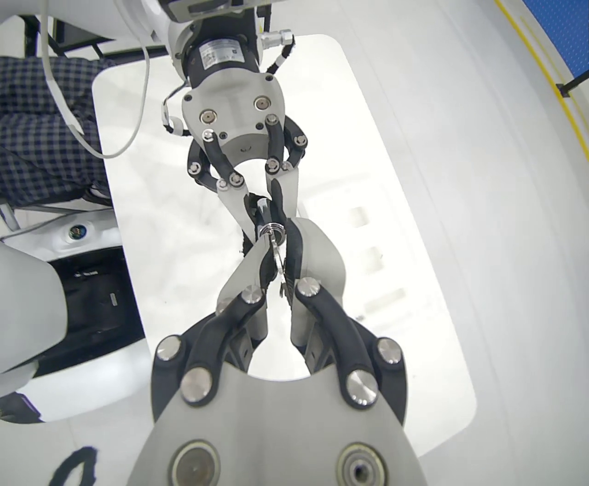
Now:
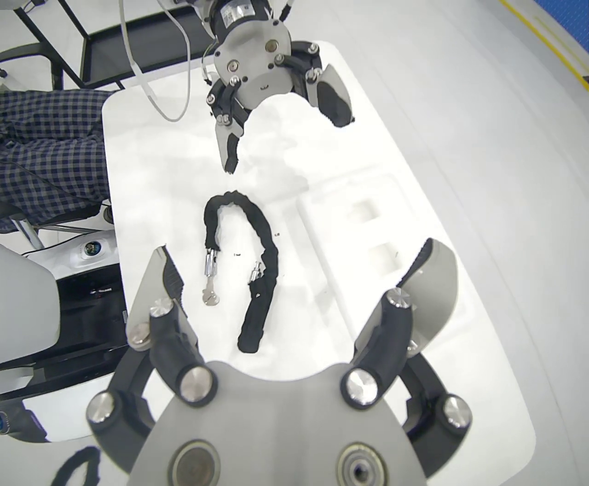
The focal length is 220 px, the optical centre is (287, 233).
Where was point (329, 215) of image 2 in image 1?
[327, 220]
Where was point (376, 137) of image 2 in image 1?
[371, 146]
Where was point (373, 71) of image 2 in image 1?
[365, 57]
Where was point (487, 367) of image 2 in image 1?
[442, 347]
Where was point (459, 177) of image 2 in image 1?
[433, 174]
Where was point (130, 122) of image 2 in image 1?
[126, 106]
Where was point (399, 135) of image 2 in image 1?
[383, 128]
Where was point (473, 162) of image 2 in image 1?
[446, 160]
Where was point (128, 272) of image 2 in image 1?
[135, 266]
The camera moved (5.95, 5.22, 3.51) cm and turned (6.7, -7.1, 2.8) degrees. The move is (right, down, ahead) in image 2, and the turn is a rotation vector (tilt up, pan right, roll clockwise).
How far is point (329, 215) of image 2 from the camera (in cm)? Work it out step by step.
Match in image 1: (327, 220)
Lens distortion: small
Corrected for the turn = (327, 220) rotated by (-6.7, 7.1, -2.8) degrees = (356, 243)
Shift in y = 243 - 215 = 28 px
Pixels from centre = 243 - 233 = 10 px
Depth = (focal length · move down - pixels from centre · move ahead) / shift = (220 · 5.22 - 10 · 3.51) / 28 = (1148.4 - 35.1) / 28 = 1113.3 / 28 = 39.8 cm
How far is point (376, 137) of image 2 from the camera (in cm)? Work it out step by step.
Match in image 1: (371, 146)
Lens distortion: small
Corrected for the turn = (371, 146) rotated by (-6.7, 7.1, -2.8) degrees = (396, 166)
Shift in y = 166 - 137 = 29 px
Pixels from centre = 166 - 233 = -67 px
Depth = (focal length · move down - pixels from centre · move ahead) / shift = (220 · 5.22 - (-67) · 3.51) / 29 = (1148.4 - (-235.17)) / 29 = 1383.57 / 29 = 47.7 cm
